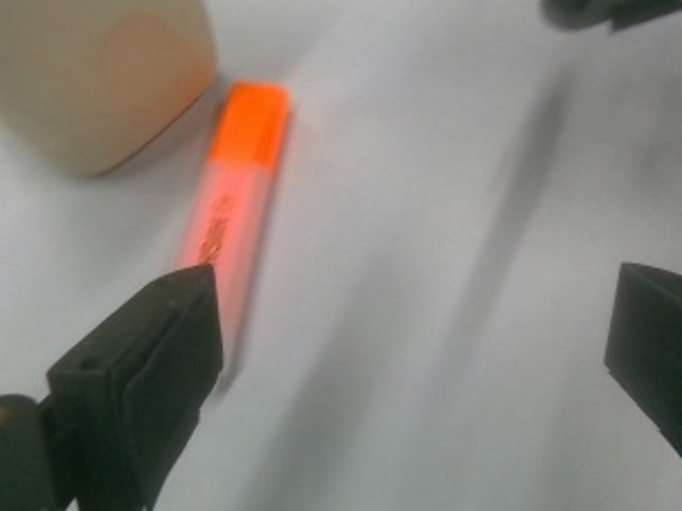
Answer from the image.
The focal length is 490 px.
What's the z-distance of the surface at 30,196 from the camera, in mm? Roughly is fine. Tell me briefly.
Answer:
Looks like 186 mm.
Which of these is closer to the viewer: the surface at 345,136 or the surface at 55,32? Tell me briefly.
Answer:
The surface at 55,32.
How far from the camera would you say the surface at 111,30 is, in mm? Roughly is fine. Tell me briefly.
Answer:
Somewhere near 148 mm.
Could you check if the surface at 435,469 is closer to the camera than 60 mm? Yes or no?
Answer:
No.
